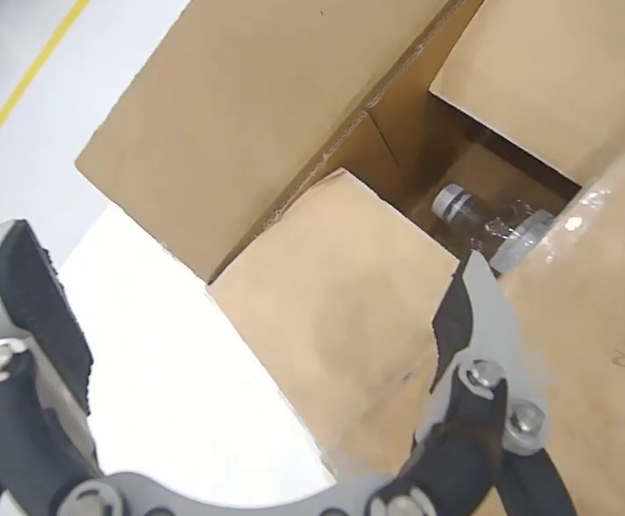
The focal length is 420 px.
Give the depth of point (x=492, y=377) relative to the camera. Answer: It's roughly 9 cm from the lens.
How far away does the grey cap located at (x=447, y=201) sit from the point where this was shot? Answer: Close to 34 cm.
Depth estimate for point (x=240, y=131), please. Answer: Roughly 26 cm from the viewpoint.
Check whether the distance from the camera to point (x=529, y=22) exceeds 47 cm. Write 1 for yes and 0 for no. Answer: 0
